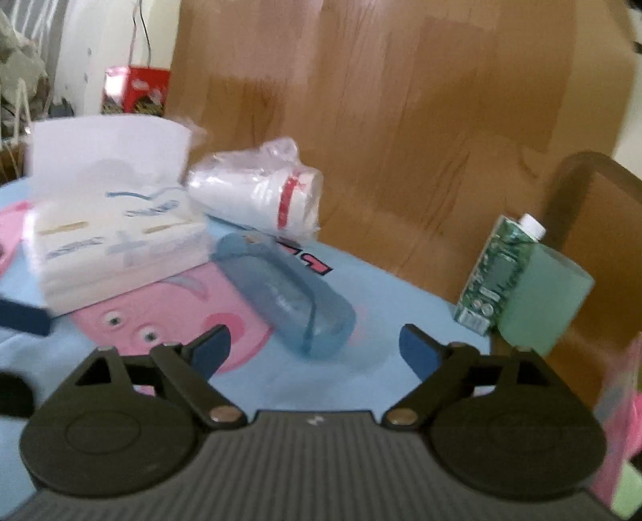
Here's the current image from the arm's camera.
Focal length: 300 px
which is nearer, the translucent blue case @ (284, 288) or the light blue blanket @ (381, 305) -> the translucent blue case
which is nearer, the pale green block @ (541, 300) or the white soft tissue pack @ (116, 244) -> the white soft tissue pack
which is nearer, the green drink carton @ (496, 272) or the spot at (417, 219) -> the green drink carton @ (496, 272)
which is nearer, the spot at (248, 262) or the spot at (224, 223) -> the spot at (248, 262)
